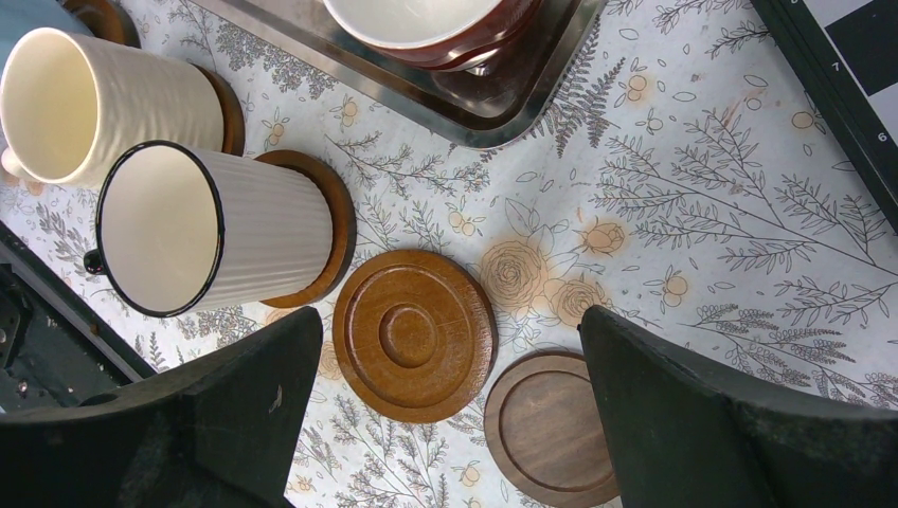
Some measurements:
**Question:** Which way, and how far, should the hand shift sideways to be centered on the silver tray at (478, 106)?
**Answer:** That's 15mm right.

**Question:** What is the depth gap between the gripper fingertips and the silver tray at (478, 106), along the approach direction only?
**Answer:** About 162mm, forward only.

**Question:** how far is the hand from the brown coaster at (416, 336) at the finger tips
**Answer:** 143mm away.

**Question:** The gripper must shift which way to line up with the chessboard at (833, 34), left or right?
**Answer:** Looks like right.

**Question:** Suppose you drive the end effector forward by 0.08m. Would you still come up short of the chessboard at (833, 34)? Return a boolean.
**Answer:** true

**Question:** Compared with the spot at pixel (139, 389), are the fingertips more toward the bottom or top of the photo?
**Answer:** The fingertips are nearer the top of the photo than the spot at pixel (139, 389).

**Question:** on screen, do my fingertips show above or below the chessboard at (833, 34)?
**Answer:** In the picture, the fingertips are below the chessboard at (833, 34).

